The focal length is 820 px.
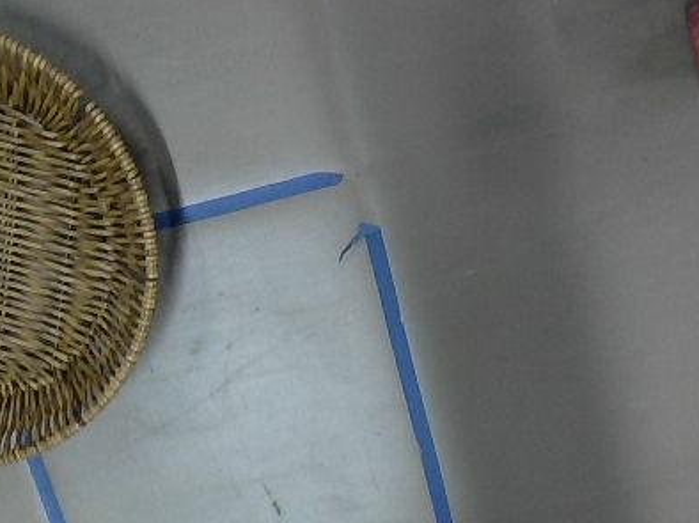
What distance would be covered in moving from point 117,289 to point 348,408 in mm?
150

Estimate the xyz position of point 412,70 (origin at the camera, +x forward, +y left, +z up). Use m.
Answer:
(0.460, -0.035, 0.104)

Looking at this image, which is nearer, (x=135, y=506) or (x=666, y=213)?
(x=666, y=213)

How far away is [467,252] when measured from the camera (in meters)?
0.47

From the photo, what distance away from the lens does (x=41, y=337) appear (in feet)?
1.57

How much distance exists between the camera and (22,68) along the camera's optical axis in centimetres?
43.0

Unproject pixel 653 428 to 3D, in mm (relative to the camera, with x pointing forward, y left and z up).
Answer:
(488, -184, -101)

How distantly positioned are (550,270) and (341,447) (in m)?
0.16

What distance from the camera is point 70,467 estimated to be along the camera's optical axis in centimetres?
49.8

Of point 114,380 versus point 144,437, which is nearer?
point 114,380

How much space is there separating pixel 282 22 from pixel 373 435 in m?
0.24

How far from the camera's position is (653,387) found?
1.590 ft

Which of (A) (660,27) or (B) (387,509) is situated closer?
(A) (660,27)

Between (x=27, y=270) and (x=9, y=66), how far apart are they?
112 mm

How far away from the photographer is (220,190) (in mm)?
471

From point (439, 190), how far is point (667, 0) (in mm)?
159

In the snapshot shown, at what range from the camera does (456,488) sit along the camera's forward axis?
49.6 centimetres

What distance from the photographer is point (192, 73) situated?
46.1cm

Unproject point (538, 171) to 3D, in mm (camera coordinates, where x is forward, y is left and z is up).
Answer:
(467, -106, 51)

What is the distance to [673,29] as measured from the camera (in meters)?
0.46

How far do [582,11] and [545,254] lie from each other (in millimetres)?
133
